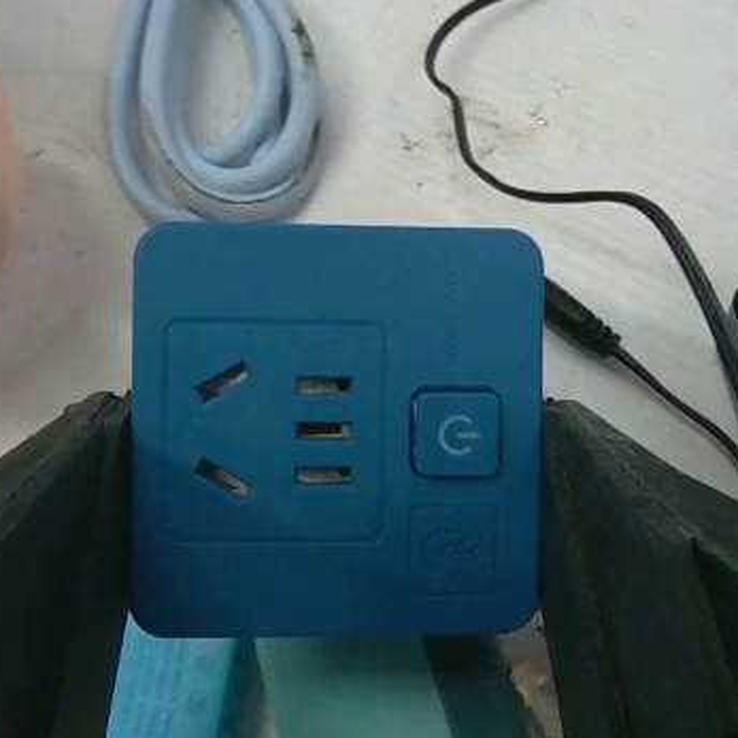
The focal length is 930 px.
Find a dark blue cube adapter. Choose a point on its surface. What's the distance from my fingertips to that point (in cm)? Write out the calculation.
Where the fingertips would meet: pixel (333, 414), depth ≈ 14.9 cm
Dark blue cube adapter: pixel (337, 343), depth ≈ 12.9 cm
Ahead = object depth - fingertip depth = 12.9 - 14.9 = -2.0 cm
Right of the fingertips ≈ 0.1 cm
Down from the fingertips ≈ -1.2 cm
Straight-line distance = √(ahead² + right² + down²) = √((-2.0)² + 0.1² + (-1.2)²) = 2.3 cm
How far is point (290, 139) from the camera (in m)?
0.232
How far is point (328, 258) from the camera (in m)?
0.130
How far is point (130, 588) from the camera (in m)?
0.128
